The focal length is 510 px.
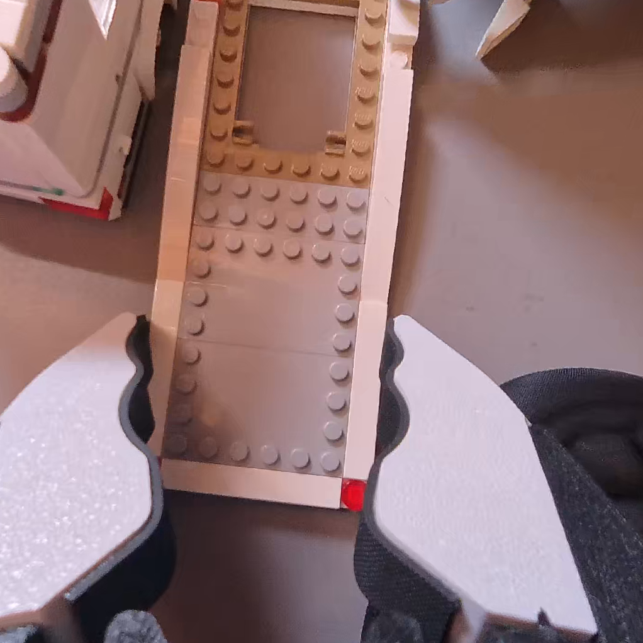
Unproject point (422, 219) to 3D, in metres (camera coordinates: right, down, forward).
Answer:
(0.028, -0.029, 0.156)

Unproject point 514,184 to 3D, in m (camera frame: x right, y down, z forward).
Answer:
(0.055, -0.040, 0.161)

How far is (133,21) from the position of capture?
127 millimetres

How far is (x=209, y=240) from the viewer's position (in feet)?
0.458

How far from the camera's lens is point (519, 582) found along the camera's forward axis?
0.218ft

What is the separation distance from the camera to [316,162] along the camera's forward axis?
0.490ft

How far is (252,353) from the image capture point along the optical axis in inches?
5.41

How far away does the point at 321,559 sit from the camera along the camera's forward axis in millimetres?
136

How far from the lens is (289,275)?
14.3 centimetres

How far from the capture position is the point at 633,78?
0.171m

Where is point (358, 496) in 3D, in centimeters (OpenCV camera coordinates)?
(0.8, 4.7, 13.3)

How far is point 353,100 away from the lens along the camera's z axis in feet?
0.506
